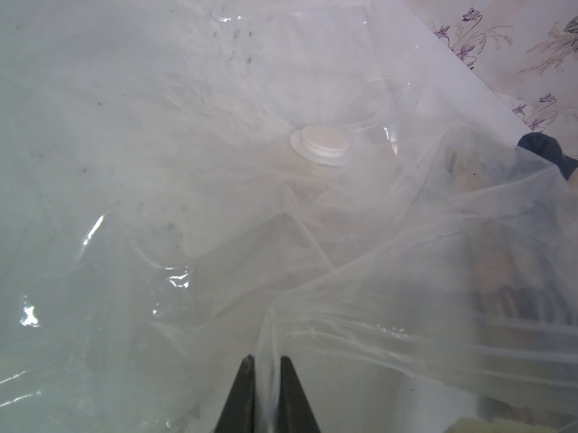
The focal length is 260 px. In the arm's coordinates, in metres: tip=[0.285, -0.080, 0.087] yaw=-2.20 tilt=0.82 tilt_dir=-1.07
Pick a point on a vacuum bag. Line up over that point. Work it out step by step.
Vacuum bag: at (104, 197)
Spot straight below the gripper: (221, 340)
Offset right in the picture ≈ -0.072 m
Offset up in the picture ≈ 0.076 m
Picture right, in the arm's axes = (cos(yaw), sin(yaw)) = (cos(-2.20), sin(-2.20)) = (-0.589, -0.808)
Picture up, in the arm's axes = (-sin(yaw), cos(yaw)) = (0.808, -0.589)
Move = offset right × picture right + offset up × picture up = -0.072 × (-0.589, -0.808) + 0.076 × (0.808, -0.589) = (0.104, 0.013) m
New position = tip + move = (0.285, -0.080) + (0.104, 0.013) = (0.389, -0.067) m
Distance to move = √(0.104² + 0.013²) = 0.105 m
Lined up before the move (within 0.02 m)? 0.105 ≥ 0.02, so no
